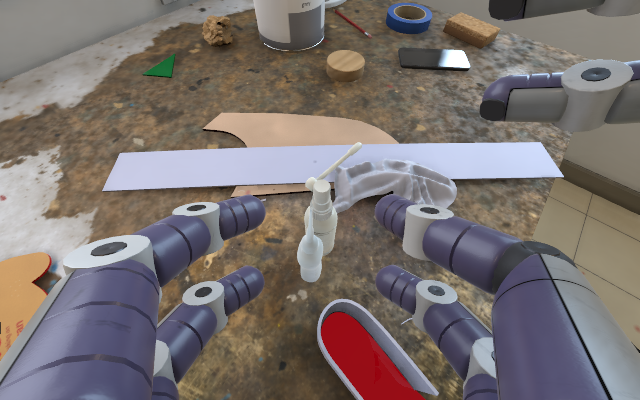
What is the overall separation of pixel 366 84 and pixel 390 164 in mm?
225

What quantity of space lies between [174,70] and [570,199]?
1.765 meters

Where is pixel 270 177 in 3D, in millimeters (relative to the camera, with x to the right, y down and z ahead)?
(-76, -35, 401)

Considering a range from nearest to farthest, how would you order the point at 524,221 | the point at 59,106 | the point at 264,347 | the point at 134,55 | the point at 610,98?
the point at 610,98, the point at 264,347, the point at 524,221, the point at 59,106, the point at 134,55

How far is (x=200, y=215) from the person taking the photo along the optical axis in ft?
0.478

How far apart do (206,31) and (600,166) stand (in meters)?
1.744

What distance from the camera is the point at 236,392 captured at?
0.266 m

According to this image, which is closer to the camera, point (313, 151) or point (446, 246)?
point (446, 246)

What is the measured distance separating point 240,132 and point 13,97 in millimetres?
467

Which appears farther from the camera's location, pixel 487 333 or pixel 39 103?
pixel 39 103

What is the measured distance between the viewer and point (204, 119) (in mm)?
479

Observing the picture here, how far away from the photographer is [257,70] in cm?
56.3

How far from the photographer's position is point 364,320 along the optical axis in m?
0.274

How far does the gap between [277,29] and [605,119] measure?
59.0cm

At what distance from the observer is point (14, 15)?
0.517m

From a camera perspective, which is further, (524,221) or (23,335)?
(524,221)

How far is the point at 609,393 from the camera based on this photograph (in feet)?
0.157

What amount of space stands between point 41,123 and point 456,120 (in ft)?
2.492

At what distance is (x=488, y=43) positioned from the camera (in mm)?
624

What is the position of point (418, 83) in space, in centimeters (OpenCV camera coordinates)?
(20.7, -24.5, 54.5)

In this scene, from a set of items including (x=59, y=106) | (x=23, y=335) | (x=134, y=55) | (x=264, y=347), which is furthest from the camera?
(x=134, y=55)

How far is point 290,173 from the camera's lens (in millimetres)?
405

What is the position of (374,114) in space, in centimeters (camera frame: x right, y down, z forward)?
(10.4, -16.2, 49.2)
